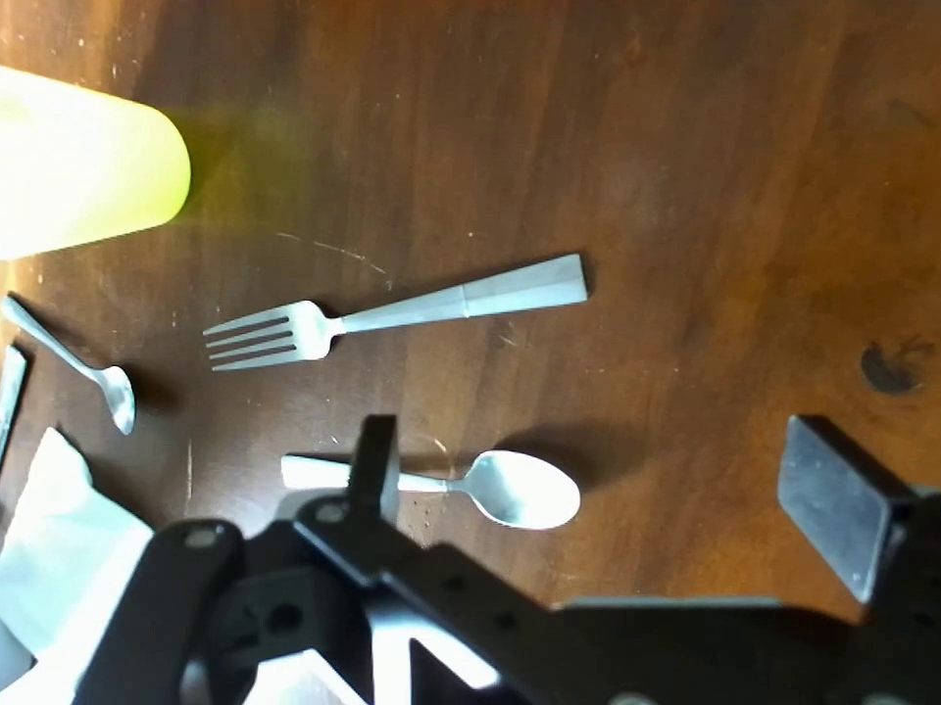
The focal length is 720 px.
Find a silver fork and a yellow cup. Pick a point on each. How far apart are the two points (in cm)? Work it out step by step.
Silver fork: at (290, 334), depth ≈ 34.8 cm
Yellow cup: at (59, 172), depth ≈ 28.6 cm
Difference across the image ≈ 9.9 cm
Depth difference = 34.8 - 28.6 = 6.2 cm
Straight-line distance = √(difference across the image² + depth difference²) = √(9.9² + 6.2²) = 11.7 cm
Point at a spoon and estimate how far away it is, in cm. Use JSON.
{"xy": [520, 491], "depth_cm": 31.2}
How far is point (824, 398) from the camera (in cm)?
25.5
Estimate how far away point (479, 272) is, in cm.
30.1
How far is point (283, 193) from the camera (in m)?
0.333
